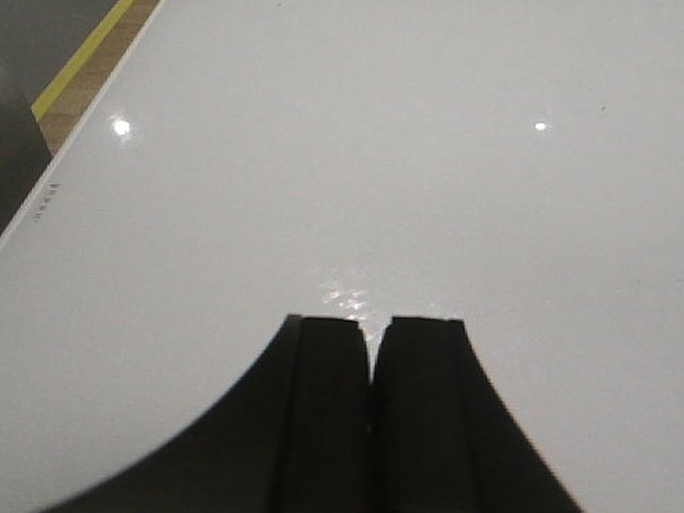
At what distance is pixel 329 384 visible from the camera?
0.10 m

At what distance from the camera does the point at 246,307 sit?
0.47 metres

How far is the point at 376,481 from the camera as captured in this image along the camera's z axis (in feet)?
0.27

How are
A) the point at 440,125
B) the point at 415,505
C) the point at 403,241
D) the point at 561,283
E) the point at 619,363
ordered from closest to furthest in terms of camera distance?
1. the point at 415,505
2. the point at 619,363
3. the point at 561,283
4. the point at 403,241
5. the point at 440,125

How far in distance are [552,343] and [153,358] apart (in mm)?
255

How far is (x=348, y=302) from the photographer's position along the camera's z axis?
18.37 inches

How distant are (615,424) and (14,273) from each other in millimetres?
418

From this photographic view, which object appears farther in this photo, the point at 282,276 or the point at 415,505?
the point at 282,276

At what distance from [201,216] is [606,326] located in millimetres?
306

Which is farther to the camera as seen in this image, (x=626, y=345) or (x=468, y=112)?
(x=468, y=112)

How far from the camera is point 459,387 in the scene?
0.10 meters

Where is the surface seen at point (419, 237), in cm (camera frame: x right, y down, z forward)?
(5.8, -1.4, 50.2)

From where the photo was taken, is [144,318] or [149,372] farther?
[144,318]

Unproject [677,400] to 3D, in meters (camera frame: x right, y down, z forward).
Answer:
(0.197, 0.084, 0.399)

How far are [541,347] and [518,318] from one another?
2.6cm

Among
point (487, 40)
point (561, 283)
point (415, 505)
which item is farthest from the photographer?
point (487, 40)

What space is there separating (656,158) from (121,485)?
0.55m

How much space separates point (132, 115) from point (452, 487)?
2.000 feet

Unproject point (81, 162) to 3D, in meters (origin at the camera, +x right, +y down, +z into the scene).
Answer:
(-0.221, -0.080, 0.589)

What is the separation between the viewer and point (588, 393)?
0.41 metres

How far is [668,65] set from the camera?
2.040ft

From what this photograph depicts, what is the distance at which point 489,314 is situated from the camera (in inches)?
17.73

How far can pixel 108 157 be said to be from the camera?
1.943 ft
